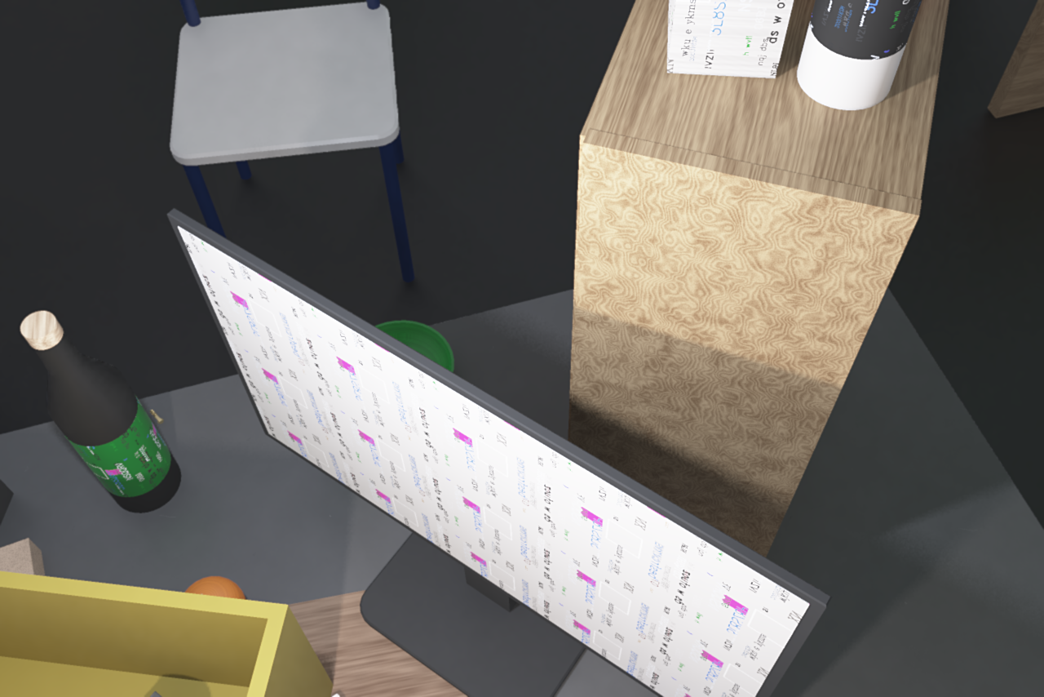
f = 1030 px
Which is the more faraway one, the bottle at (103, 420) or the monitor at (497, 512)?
the bottle

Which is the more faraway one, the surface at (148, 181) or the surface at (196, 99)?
the surface at (148, 181)

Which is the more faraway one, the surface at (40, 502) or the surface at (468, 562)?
the surface at (40, 502)

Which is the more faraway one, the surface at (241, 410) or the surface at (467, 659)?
the surface at (241, 410)

